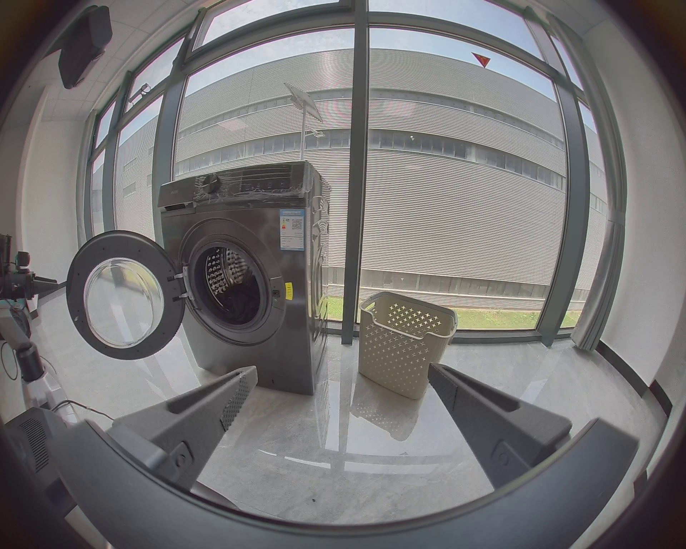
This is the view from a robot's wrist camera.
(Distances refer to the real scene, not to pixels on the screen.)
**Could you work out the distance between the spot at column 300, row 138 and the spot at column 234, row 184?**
688mm

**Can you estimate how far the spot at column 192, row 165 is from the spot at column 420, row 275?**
1766mm

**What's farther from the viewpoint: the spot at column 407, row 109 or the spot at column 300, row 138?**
the spot at column 300, row 138

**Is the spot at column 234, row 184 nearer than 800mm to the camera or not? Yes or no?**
yes

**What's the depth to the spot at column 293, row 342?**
594mm

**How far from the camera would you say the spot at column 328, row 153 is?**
913mm

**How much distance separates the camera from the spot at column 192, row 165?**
1021mm

